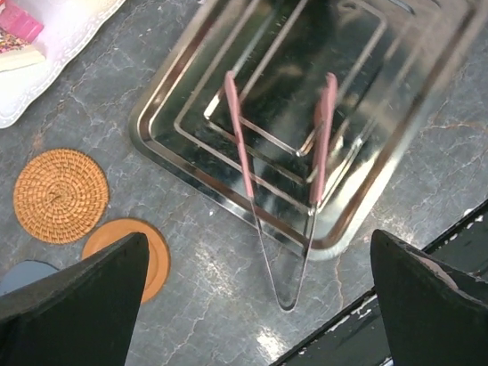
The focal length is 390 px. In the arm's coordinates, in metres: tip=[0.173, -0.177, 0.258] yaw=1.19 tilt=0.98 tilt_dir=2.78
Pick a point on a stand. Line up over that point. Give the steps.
Stand: pixel (4, 116)
Where the gripper would land: (265, 233)
Gap right in the picture ≈ -0.263 m
Gap up in the picture ≈ 0.119 m
Picture right, in the arm's axes = (cos(yaw), sin(yaw)) = (cos(1.19), sin(1.19)) = (0.372, 0.928)
Picture up, in the arm's axes = (-sin(yaw), cos(yaw)) = (-0.928, 0.372)
Move = gap right × picture right + gap up × picture up = -0.263 × (0.372, 0.928) + 0.119 × (-0.928, 0.372) = (-0.208, -0.200) m
Target = tip + move = (0.173, -0.177) + (-0.208, -0.200) = (-0.035, -0.377) m
Length of the move = √((-0.208)² + (-0.200)²) = 0.289 m
Lined up already (within 0.02 m)? 0.289 ≥ 0.02, so no
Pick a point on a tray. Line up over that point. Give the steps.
Tray: pixel (403, 111)
Where the gripper would land: (265, 233)
Gap right in the picture ≈ 0.146 m
Gap up in the picture ≈ 0.127 m
Picture right, in the arm's axes = (cos(yaw), sin(yaw)) = (cos(1.19), sin(1.19)) = (0.372, 0.928)
Picture up, in the arm's axes = (-sin(yaw), cos(yaw)) = (-0.928, 0.372)
Move = gap right × picture right + gap up × picture up = 0.146 × (0.372, 0.928) + 0.127 × (-0.928, 0.372) = (-0.064, 0.183) m
Target = tip + move = (0.173, -0.177) + (-0.064, 0.183) = (0.109, 0.006) m
Length of the move = √((-0.064)² + 0.183²) = 0.194 m
Lined up already (within 0.02 m)? 0.194 ≥ 0.02, so no
